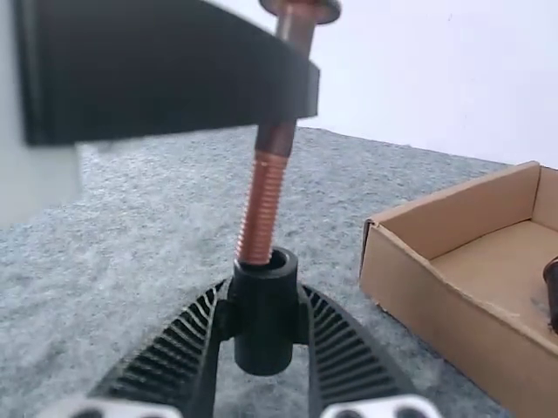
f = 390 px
Which is at a greater distance from the camera, point (369, 123) or point (289, 29)? -> point (369, 123)
Depth estimate for the black sleeve located at (263, 308), please. Measure in cm. -> approximately 10.6 cm
Check whether the distance from the camera to point (534, 293) is below 40 cm. True or false? -> true
How do point (42, 293) and point (305, 103) compare, which is closer to the camera? -> point (305, 103)
